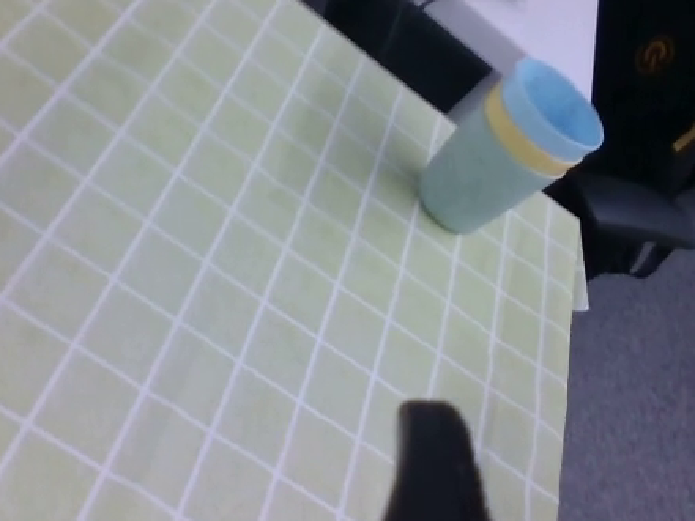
* **blue-green tumbler (x, y):** (x=506, y=148)
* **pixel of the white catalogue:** Not found
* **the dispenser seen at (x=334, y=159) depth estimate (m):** Not visible
